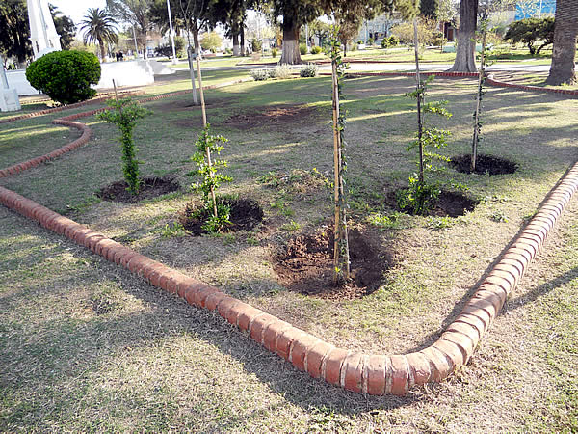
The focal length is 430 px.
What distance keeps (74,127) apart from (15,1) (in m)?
35.4

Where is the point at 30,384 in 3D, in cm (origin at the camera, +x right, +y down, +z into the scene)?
(-146, 94, 242)

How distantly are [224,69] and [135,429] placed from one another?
28.1m

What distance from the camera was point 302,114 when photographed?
9758 mm

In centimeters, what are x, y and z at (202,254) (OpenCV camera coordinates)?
(-76, 33, 378)

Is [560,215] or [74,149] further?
[74,149]

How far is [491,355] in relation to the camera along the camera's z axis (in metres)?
2.53

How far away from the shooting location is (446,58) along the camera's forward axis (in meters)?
26.4

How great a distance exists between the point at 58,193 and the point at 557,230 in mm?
5614

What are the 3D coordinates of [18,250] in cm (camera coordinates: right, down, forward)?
(-253, 31, 402)

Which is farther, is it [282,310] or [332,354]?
[282,310]

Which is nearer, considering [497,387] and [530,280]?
[497,387]

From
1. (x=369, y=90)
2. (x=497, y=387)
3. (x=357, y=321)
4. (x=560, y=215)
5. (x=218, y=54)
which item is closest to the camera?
(x=497, y=387)

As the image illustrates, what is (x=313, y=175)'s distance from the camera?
5.50 m

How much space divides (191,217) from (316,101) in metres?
7.73

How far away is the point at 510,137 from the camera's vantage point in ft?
22.5

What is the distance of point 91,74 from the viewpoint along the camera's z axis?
525 inches

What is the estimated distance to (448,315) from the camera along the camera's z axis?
2867 mm

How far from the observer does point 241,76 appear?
20.8 meters

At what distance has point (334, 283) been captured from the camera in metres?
3.34

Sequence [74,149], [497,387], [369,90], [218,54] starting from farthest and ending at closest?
[218,54] > [369,90] > [74,149] > [497,387]

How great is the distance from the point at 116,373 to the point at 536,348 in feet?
8.10

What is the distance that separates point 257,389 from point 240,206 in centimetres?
266
